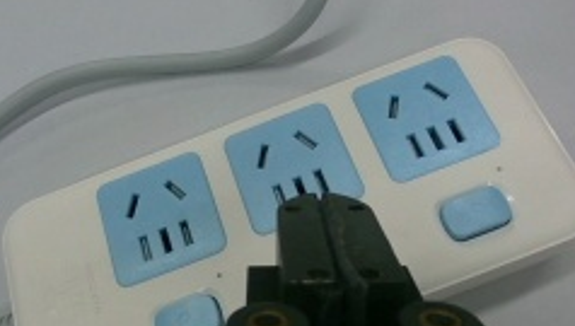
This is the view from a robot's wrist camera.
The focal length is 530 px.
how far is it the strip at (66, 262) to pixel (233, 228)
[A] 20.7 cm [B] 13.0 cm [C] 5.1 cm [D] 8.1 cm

[C]

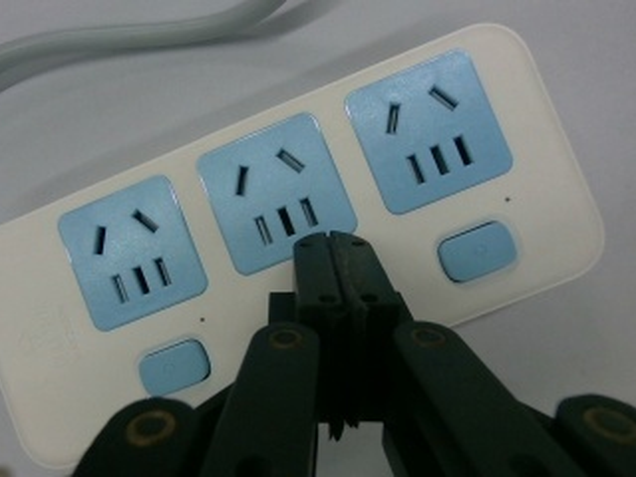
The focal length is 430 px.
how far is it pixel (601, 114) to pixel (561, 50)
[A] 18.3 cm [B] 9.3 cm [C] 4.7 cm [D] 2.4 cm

[D]

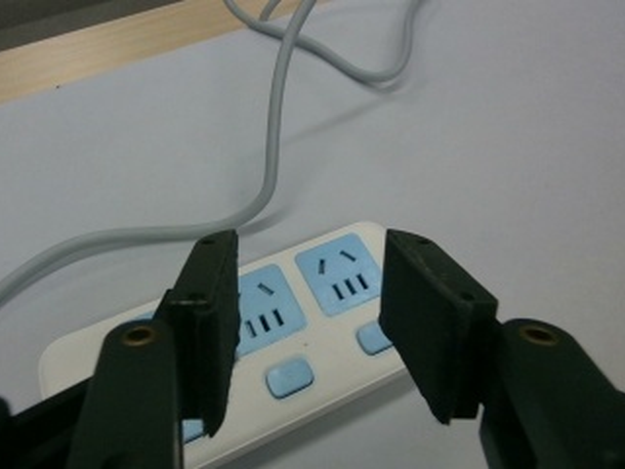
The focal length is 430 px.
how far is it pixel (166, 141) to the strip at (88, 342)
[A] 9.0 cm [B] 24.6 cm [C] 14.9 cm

[C]

